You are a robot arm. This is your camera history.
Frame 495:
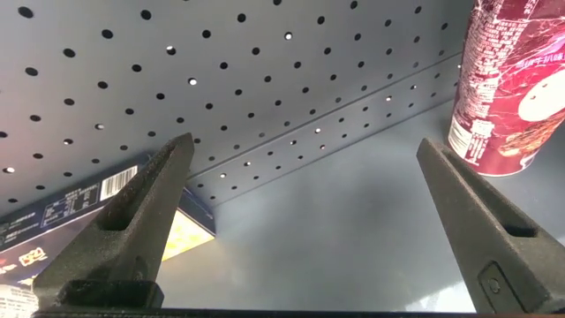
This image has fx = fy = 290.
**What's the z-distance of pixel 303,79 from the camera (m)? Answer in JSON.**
{"estimate_m": 0.230}

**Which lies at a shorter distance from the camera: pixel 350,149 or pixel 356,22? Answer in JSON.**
{"estimate": "pixel 356,22"}

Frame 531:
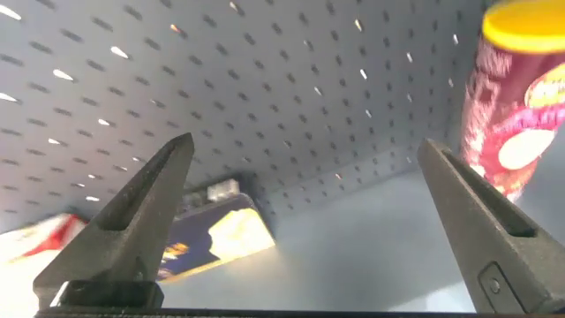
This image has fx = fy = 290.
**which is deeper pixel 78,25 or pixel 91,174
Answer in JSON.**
{"estimate": "pixel 91,174"}

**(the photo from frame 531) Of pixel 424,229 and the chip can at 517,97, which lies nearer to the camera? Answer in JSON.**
{"estimate": "chip can at 517,97"}

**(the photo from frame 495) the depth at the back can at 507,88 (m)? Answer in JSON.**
{"estimate_m": 0.181}

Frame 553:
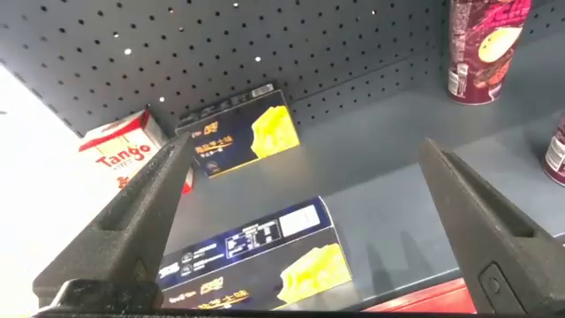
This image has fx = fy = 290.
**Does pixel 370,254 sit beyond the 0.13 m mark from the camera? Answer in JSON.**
{"estimate": true}

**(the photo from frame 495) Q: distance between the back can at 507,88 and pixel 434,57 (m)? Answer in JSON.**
{"estimate_m": 0.086}

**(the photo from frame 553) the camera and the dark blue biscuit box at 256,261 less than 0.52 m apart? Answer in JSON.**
{"estimate": true}

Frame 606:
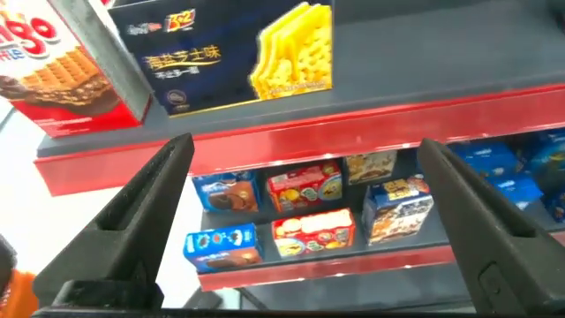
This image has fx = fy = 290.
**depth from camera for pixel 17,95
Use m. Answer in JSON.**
{"estimate_m": 0.229}

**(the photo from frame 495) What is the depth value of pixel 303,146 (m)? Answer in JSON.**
{"estimate_m": 0.283}

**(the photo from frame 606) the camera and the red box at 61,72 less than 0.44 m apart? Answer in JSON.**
{"estimate": true}

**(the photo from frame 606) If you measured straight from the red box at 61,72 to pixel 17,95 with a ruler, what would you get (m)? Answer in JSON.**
{"estimate_m": 0.049}

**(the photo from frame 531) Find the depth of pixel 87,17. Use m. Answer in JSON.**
{"estimate_m": 0.207}

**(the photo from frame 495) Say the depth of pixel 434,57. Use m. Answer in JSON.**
{"estimate_m": 0.254}

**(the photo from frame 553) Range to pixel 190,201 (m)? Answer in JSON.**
{"estimate_m": 0.441}

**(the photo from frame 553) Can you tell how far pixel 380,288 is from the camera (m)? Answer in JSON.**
{"estimate_m": 0.279}

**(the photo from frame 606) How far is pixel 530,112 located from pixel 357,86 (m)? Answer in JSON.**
{"estimate_m": 0.154}

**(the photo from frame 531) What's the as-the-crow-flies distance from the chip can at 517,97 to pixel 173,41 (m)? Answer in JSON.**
{"estimate_m": 0.281}

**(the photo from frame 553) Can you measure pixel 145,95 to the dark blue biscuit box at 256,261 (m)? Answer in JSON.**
{"estimate_m": 0.287}

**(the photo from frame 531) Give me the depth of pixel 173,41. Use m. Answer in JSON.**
{"estimate_m": 0.231}

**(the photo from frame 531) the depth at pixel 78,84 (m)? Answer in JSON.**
{"estimate_m": 0.232}

